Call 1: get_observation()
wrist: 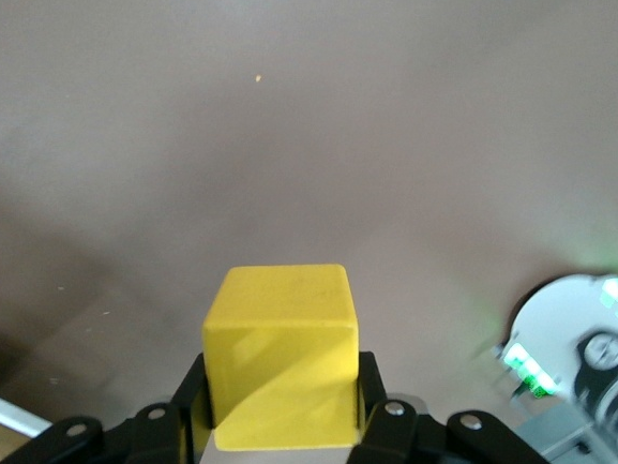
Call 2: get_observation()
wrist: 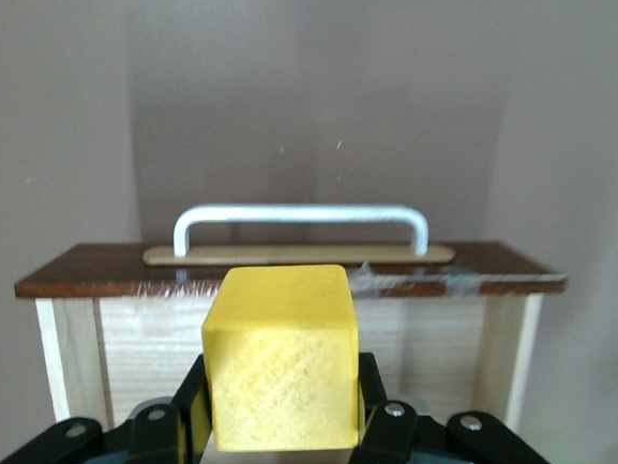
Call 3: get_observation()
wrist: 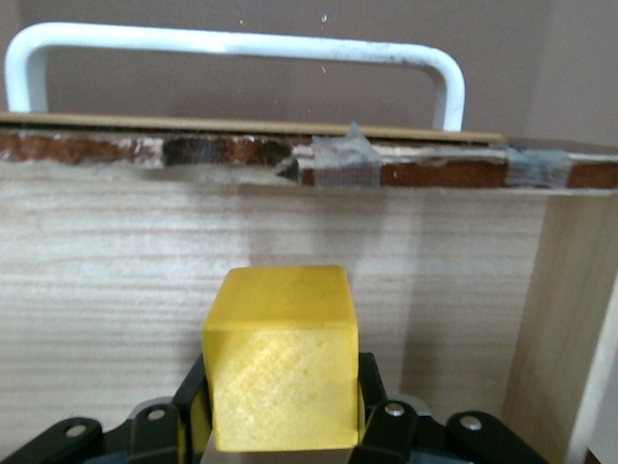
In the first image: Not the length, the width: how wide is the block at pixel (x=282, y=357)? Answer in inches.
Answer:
1.9 in
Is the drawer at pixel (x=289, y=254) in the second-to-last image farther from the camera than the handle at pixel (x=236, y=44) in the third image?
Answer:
yes
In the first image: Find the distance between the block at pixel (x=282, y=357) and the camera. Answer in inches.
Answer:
5.2 in
